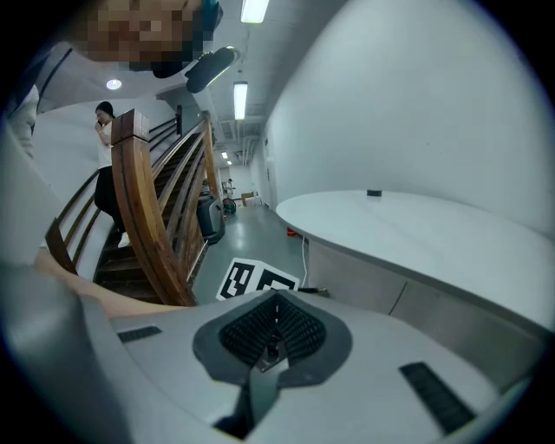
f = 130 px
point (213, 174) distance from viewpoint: 223.6 centimeters.
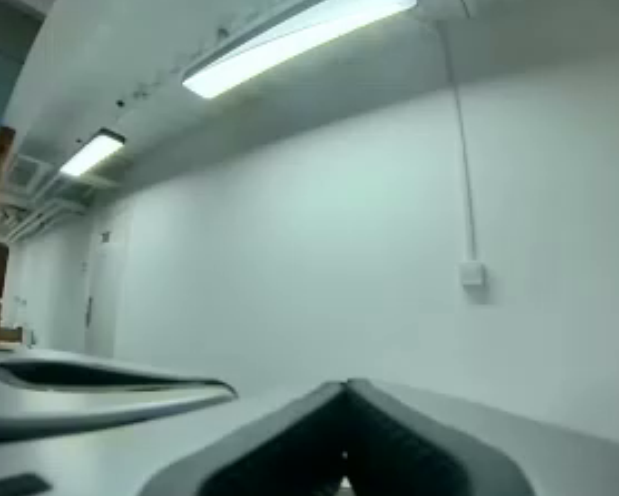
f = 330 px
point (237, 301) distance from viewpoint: 193.6 centimeters.
